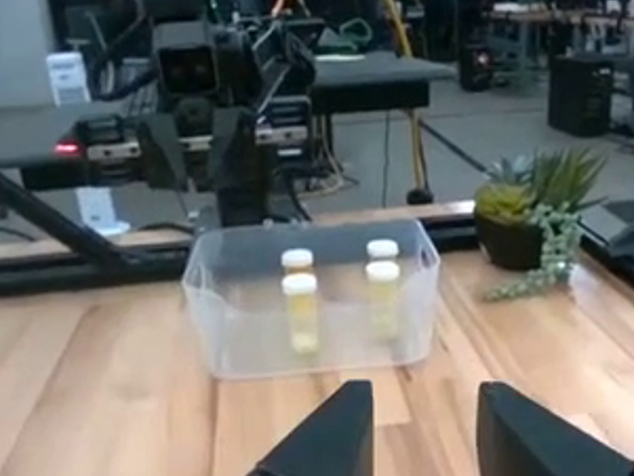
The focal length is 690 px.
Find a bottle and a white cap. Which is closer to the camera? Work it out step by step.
Bottle: pixel (300, 285), depth: about 53.6 cm
White cap: pixel (384, 251), depth: about 59.1 cm
Depths: 53.6 < 59.1
Closer to the camera: bottle
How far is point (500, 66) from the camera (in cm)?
485.6
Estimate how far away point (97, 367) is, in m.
0.56
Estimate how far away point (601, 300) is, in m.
0.64
